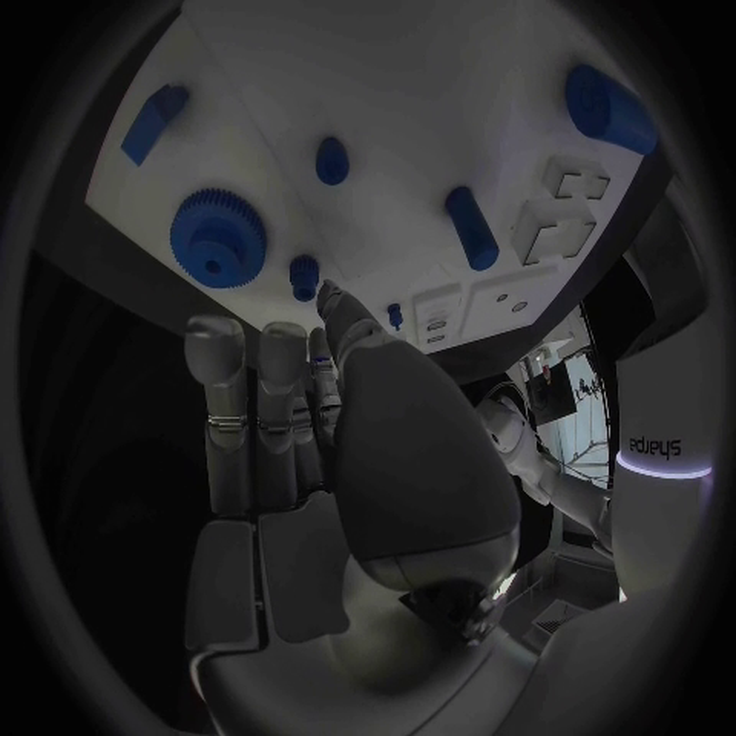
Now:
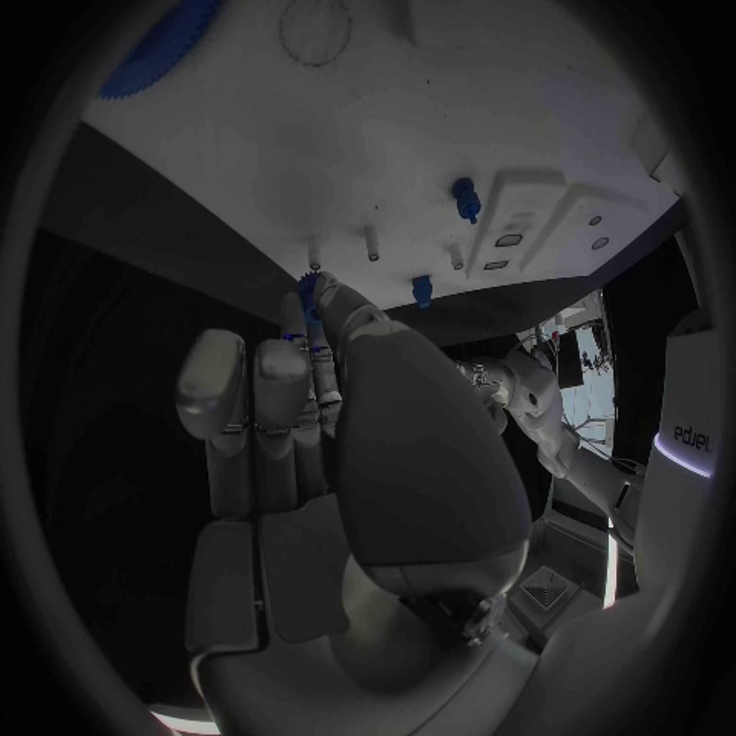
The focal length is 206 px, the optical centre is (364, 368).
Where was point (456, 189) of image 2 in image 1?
moved
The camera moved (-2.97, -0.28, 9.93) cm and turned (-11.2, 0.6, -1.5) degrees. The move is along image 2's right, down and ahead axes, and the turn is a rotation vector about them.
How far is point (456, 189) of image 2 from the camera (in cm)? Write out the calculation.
Match in image 1: it moved, so can't triangulate
Estimated depth ≈ 9.8 cm
